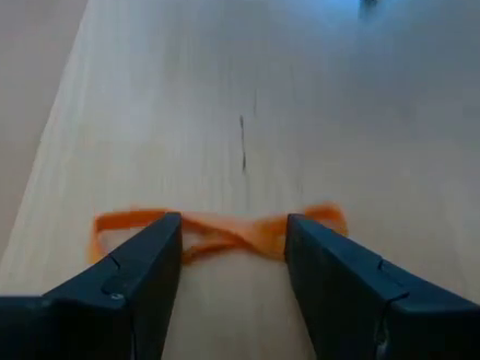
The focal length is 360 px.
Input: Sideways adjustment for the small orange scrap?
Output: left 3 millimeters
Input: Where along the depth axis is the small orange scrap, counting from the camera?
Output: roughly 105 millimeters
